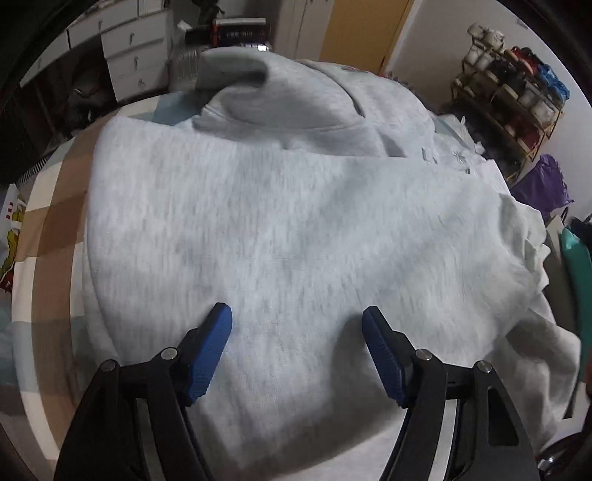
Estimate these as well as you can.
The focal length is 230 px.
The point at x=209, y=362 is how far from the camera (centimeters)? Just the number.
8.3

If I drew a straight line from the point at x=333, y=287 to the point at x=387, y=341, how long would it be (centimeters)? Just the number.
5.0

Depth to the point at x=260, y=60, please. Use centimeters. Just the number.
15.2

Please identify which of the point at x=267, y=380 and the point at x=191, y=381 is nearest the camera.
point at x=191, y=381

